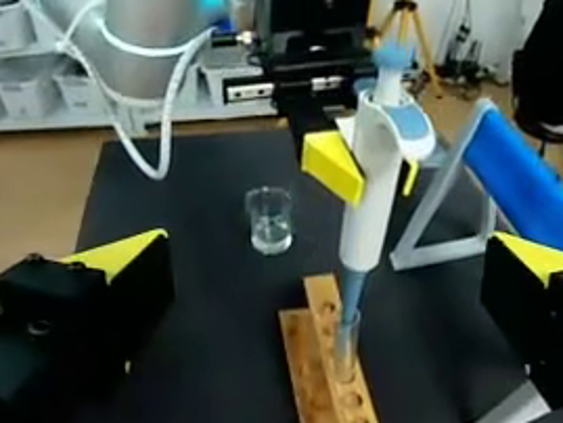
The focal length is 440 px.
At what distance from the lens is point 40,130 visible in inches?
87.94

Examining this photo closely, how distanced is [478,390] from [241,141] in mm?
623

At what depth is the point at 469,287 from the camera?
1.957 ft

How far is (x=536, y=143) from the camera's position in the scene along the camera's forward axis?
6.866ft

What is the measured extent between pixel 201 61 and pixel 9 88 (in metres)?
1.044

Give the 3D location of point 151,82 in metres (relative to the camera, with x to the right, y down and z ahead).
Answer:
(-0.130, -0.120, 0.409)

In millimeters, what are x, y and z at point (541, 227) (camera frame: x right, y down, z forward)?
(239, 28, 366)

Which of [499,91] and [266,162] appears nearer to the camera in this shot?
[266,162]

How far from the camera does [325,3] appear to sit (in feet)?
0.821

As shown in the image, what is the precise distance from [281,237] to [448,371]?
0.299 m

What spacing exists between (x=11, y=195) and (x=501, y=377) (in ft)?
6.830

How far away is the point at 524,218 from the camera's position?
0.388 m

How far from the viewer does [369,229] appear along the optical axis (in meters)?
0.248

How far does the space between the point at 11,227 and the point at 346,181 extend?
6.328 ft

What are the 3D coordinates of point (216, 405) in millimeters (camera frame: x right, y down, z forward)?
(-81, 238, 494)

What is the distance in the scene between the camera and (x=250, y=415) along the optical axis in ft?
1.588

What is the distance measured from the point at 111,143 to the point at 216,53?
1.410 meters

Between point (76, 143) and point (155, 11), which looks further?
point (76, 143)

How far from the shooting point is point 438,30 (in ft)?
8.209

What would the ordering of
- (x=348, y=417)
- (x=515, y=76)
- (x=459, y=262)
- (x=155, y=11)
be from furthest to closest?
(x=515, y=76)
(x=459, y=262)
(x=348, y=417)
(x=155, y=11)

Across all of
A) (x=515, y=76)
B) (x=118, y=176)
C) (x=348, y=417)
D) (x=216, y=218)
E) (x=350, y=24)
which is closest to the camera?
(x=350, y=24)

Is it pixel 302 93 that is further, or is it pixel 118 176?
pixel 118 176

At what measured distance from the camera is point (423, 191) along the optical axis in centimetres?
74.6
